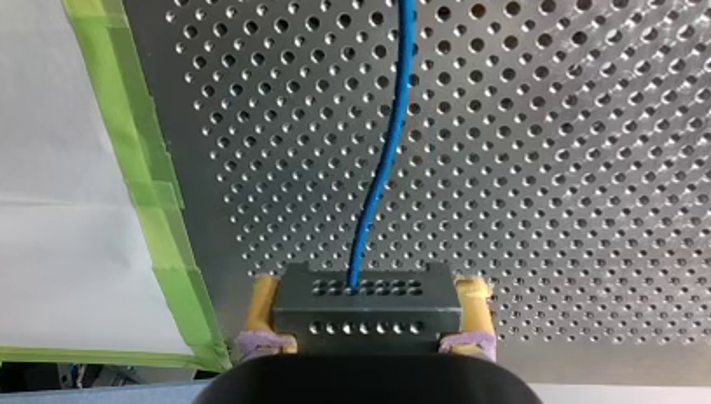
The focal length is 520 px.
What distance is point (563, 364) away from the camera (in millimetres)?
490

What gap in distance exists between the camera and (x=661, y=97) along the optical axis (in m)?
0.333

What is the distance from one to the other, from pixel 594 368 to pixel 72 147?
49.0 centimetres

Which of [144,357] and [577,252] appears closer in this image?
[577,252]

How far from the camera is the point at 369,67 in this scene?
34.7cm

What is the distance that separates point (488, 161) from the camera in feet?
1.225

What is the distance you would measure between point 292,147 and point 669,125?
10.01 inches

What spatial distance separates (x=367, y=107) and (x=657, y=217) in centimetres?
22.7

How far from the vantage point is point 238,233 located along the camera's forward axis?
0.440m

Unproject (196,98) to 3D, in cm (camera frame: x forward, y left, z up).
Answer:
(37.1, 11.1, 7.2)

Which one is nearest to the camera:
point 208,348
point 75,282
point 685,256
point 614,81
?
point 614,81

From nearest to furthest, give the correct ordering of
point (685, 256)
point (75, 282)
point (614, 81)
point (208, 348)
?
point (614, 81)
point (685, 256)
point (75, 282)
point (208, 348)

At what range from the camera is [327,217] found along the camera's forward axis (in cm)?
42.2

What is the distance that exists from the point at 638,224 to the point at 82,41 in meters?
0.412

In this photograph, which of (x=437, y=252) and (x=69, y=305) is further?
(x=69, y=305)

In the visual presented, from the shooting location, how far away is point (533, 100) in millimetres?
347

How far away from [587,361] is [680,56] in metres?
0.288

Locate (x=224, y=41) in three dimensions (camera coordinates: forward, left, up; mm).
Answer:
(345, 84, 103)

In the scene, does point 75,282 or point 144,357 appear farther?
point 144,357

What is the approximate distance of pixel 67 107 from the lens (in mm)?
390

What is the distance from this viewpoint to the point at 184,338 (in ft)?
1.746

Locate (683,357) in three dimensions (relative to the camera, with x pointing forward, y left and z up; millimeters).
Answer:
(466, -295, -140)

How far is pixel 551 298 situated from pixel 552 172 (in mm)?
127
